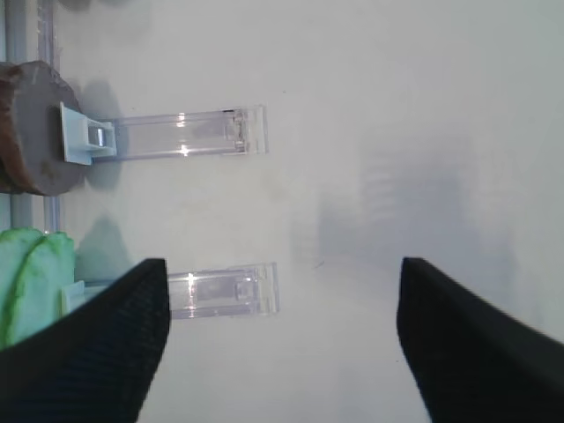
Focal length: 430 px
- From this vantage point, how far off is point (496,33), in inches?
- 13.2 inches, roughly.
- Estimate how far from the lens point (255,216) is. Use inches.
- Its depth is about 13.4 inches.
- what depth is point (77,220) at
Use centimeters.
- Approximately 34.5 centimeters.
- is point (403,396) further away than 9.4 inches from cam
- yep
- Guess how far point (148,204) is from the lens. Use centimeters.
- Somewhere near 34.3 centimeters.
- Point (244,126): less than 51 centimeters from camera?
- yep
